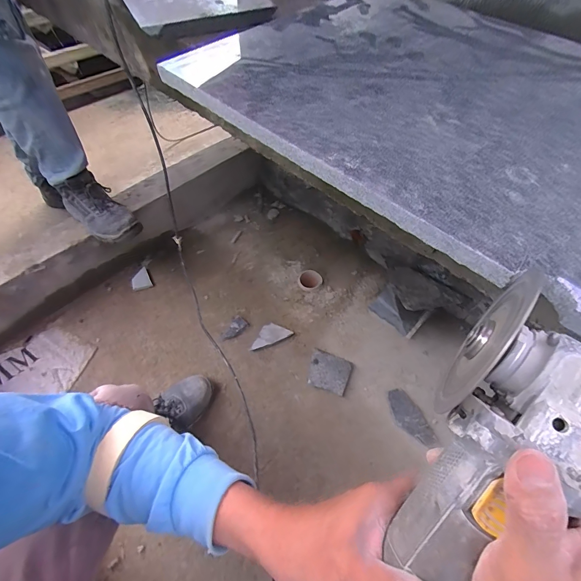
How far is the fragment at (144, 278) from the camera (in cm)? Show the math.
Opposite edges: (142, 267), (150, 288)
Physical span ~ 7.7 cm
Span in pixels = sqrt((150 - 142)**2 + (288 - 267)**2) = 22 px
Focal length ~ 320 px
Distance from the camera = focal length * physical span / span in pixels = 320 * 7.7 / 22 = 112.0 cm
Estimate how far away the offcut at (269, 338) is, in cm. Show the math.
Opposite edges: (250, 350), (294, 332)
Physical span ~ 14.4 cm
Span in pixels = sqrt((294 - 250)**2 + (350 - 332)**2) = 48 px
Distance from the camera = focal length * physical span / span in pixels = 320 * 14.4 / 48 = 96.0 cm
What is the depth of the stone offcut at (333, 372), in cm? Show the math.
Opposite edges: (309, 365), (349, 379)
Physical span ~ 12.0 cm
Span in pixels = sqrt((349 - 309)**2 + (379 - 365)**2) = 42 px
Distance from the camera = focal length * physical span / span in pixels = 320 * 12.0 / 42 = 91.4 cm
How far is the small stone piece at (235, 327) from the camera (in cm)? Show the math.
Opposite edges: (244, 318), (223, 340)
Physical span ~ 9.3 cm
Span in pixels = sqrt((244 - 223)**2 + (340 - 318)**2) = 30 px
Distance from the camera = focal length * physical span / span in pixels = 320 * 9.3 / 30 = 99.2 cm
